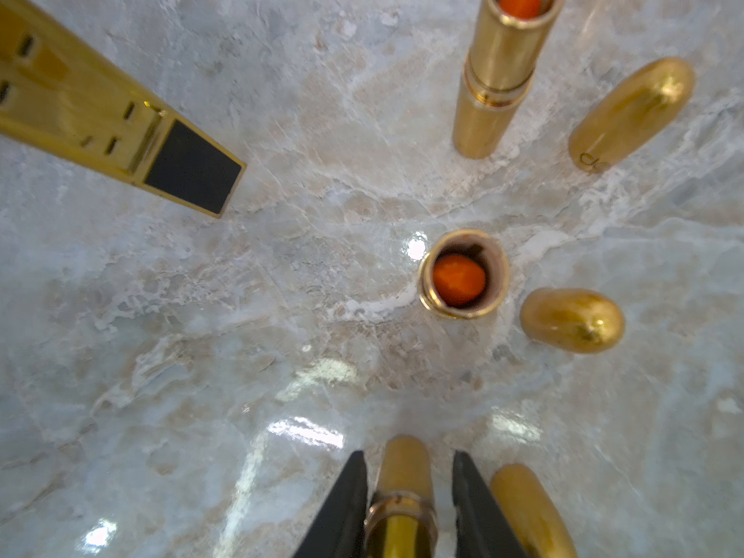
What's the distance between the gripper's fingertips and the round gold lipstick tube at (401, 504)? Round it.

2 cm.

